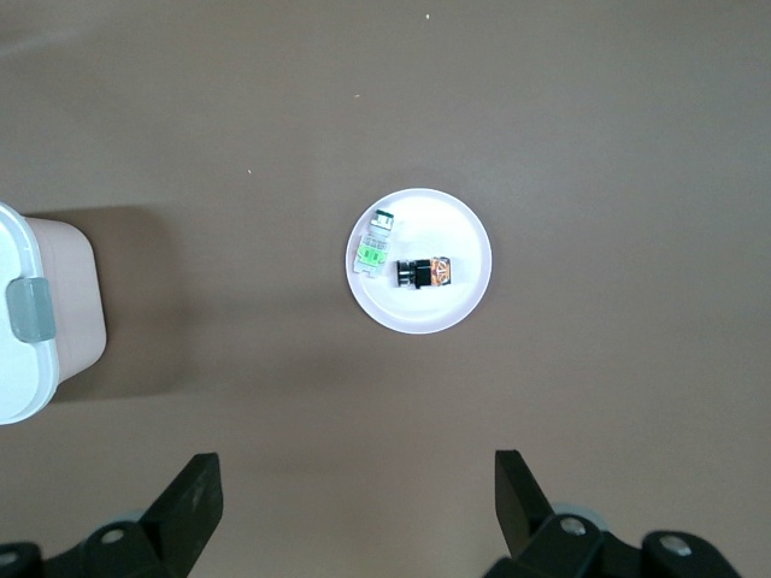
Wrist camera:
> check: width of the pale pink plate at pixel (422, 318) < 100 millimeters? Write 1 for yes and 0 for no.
0
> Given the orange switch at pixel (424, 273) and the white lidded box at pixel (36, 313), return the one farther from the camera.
the orange switch
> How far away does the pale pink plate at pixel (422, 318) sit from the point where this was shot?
about 61 centimeters
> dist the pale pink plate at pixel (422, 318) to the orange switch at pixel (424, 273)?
about 6 centimeters
